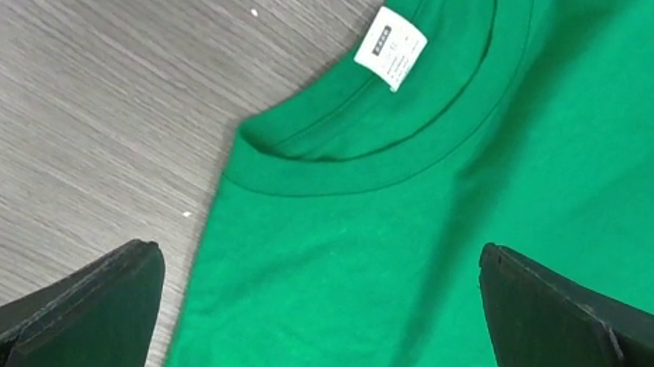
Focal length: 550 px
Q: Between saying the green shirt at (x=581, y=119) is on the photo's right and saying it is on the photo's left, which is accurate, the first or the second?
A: the first
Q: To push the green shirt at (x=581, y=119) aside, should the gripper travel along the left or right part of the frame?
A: right
